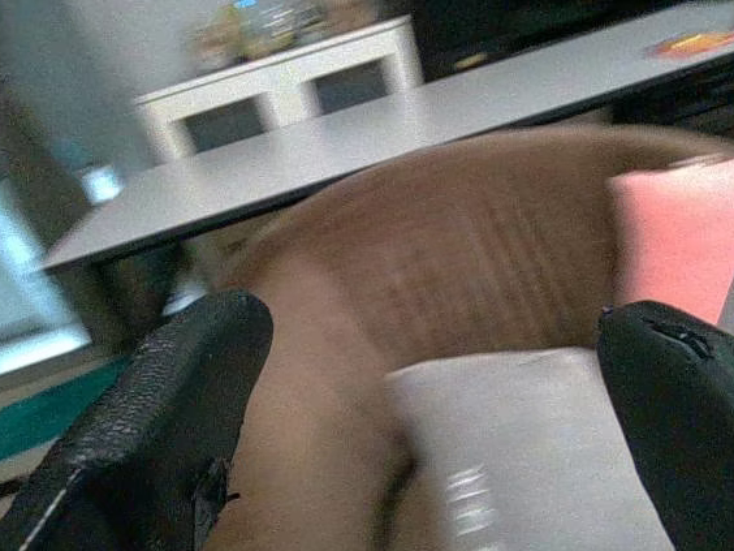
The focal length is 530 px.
Operator: For pixel [363, 327] and pixel [302, 506], whose distance to the camera is larger?
Robot: Pixel [363, 327]
Operator: Pixel [716, 482] is how far from the camera in inches?
Robot: 2.7 in
Operator: Which object, pixel [510, 261] or pixel [578, 513], has more distance to the camera?
Robot: Pixel [510, 261]
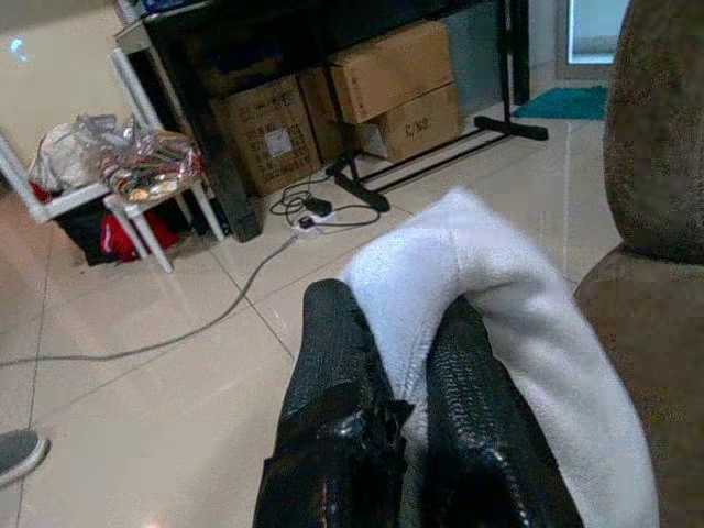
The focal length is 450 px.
Operator: For pixel [80, 393] and pixel [58, 209], whose distance to the camera is larger?
Robot: Pixel [58, 209]
Operator: Pixel [345, 331] is how far from the camera in inches?
Robot: 2.7 in
Operator: Which object, pixel [116, 395] or pixel [361, 352], has more distance to the camera?
Robot: Pixel [116, 395]
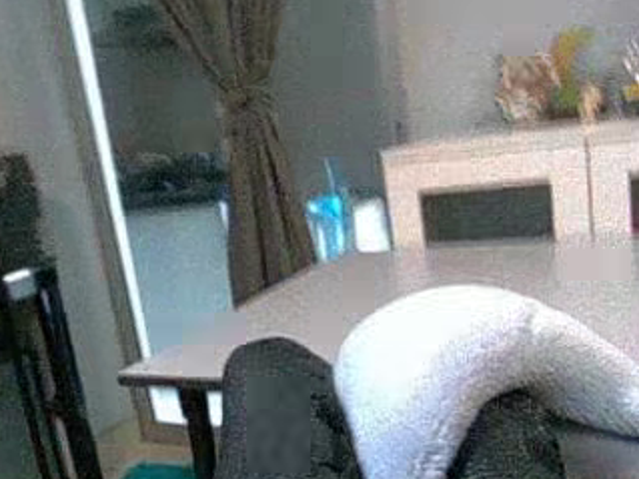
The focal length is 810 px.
Operator: For pixel [317, 427] and pixel [417, 213], whose distance to the camera is larger?
Robot: Pixel [417, 213]
Operator: Pixel [339, 431] is how far from the camera in inches?
Robot: 2.8 in
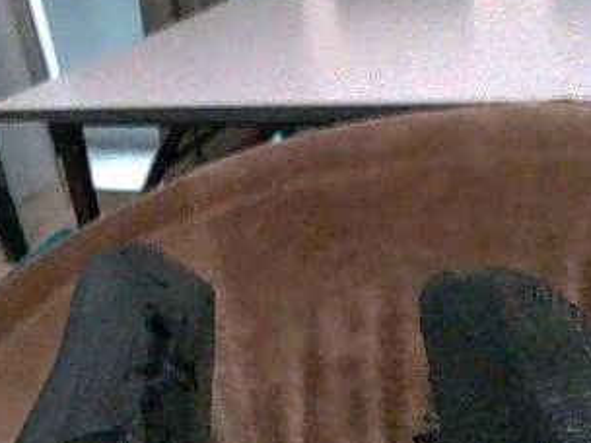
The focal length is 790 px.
Operator: For pixel [535, 374] and pixel [374, 391], whose distance to the camera is larger?
Robot: Pixel [374, 391]
Operator: Pixel [389, 395] is how far from the camera in inches?
Robot: 20.7 in
